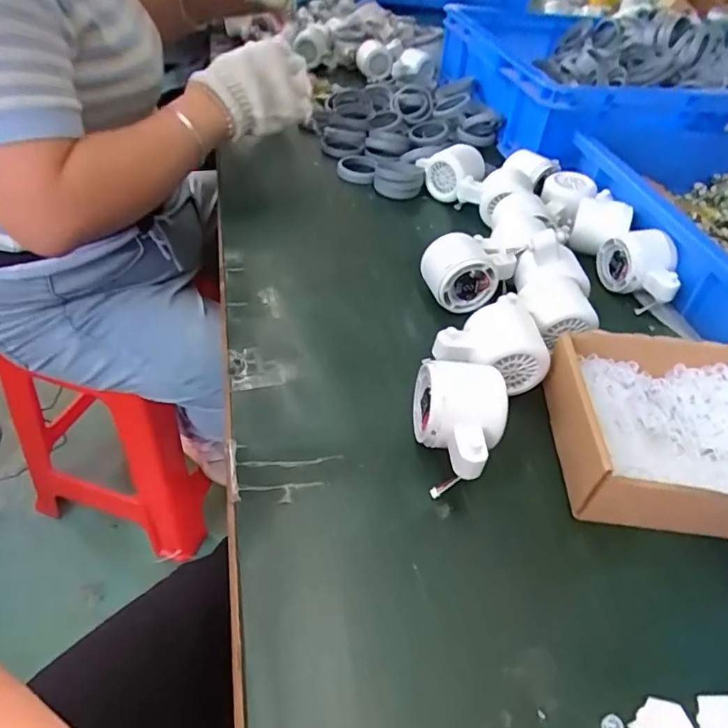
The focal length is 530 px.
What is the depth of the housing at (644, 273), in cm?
52.4
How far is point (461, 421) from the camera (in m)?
0.332
